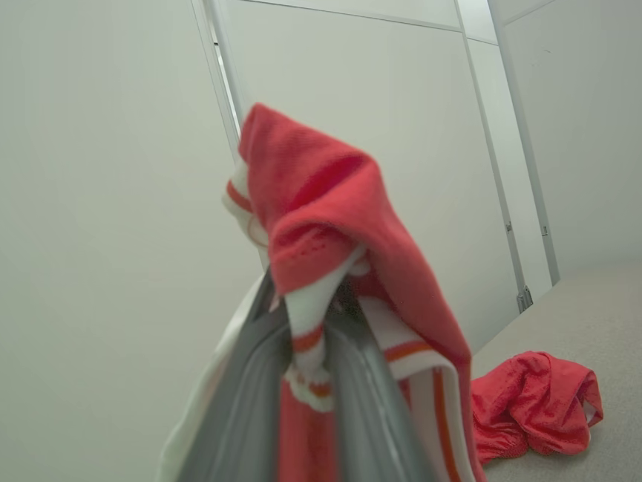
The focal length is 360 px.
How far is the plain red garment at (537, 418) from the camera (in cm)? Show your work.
Actual span ≈ 12.4 cm
Endpoints: (530, 351), (542, 455)
Apparent span = √((542 - 530)² + (455 - 351)²) = 105 px
Depth = focal length × actual span / apparent span = 360 × 12.4 / 105 = 42.5 cm
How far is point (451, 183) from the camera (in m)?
1.143
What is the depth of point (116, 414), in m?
0.577
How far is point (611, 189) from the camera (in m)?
1.074
